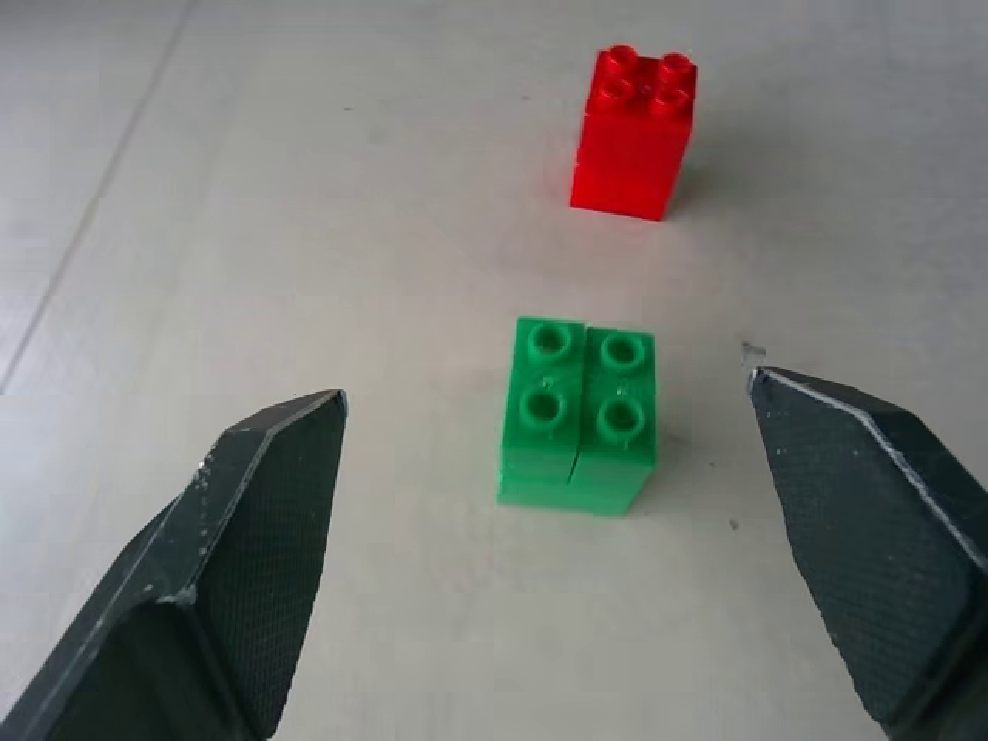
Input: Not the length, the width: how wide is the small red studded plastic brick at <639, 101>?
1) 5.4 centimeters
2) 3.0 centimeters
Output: 2
